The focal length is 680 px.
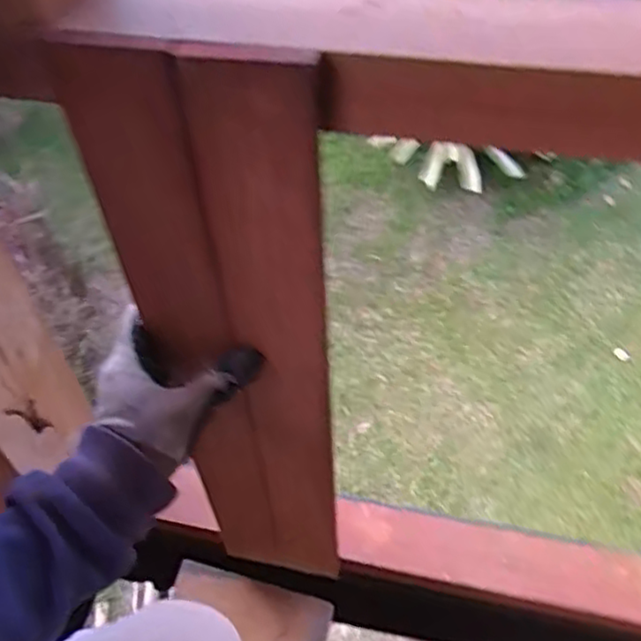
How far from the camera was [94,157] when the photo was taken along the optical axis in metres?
0.362

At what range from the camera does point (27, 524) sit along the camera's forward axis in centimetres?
41.0

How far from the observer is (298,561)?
77.9cm

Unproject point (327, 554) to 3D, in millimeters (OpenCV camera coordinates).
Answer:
(7, 260, 759)

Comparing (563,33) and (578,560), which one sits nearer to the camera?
(563,33)

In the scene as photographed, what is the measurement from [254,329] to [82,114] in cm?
17.6

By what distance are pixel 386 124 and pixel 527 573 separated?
60.7 cm

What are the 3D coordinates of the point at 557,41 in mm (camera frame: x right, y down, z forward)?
(113, -134, 322)

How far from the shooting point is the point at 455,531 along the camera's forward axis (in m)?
0.787

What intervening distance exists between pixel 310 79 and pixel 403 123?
0.048 metres

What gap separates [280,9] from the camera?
17.23 inches

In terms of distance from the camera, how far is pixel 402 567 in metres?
0.748

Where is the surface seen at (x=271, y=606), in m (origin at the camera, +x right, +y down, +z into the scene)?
(-0.054, 0.311, 0.742)

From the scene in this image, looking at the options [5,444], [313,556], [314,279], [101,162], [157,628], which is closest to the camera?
[101,162]

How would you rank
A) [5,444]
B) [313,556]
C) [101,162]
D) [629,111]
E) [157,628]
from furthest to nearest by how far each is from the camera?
[313,556], [5,444], [157,628], [101,162], [629,111]

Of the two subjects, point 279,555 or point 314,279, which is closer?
point 314,279

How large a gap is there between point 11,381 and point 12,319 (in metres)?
0.063

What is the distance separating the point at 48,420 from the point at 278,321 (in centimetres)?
42.2

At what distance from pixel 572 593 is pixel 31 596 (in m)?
0.573

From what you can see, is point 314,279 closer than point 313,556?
Yes

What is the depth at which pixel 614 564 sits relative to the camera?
776 millimetres

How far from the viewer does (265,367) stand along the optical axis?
472mm

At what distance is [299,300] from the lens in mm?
424
